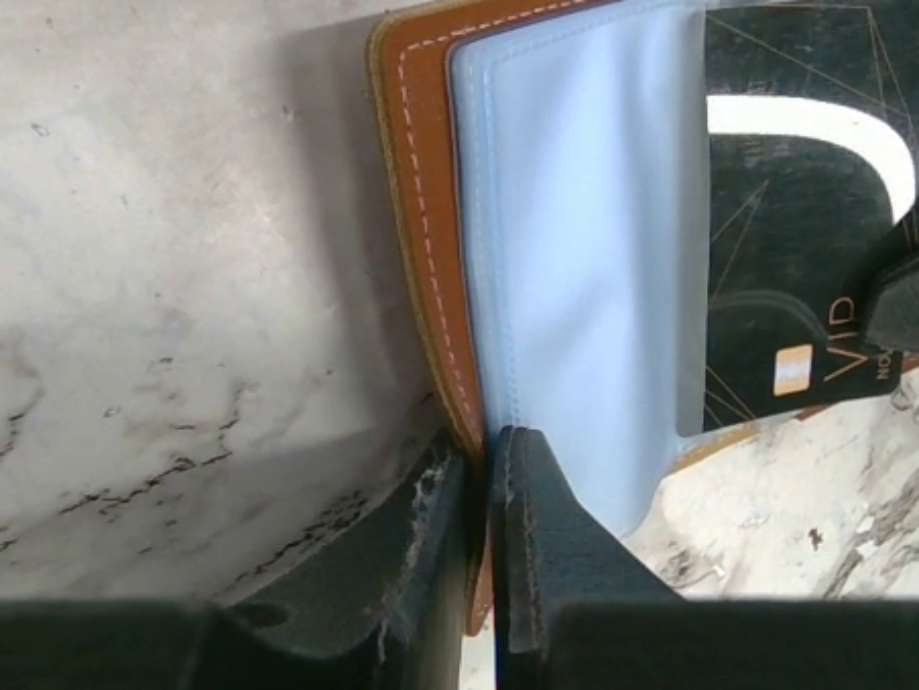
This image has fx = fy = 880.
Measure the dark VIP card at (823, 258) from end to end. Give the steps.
Actual span ≈ 8.4 cm
Edges: (823, 402), (825, 3)
Apparent span = √((825 − 823)² + (402 − 3)²) = 399 px
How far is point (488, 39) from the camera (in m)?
0.12
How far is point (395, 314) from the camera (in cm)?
14.0
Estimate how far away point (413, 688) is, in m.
0.07
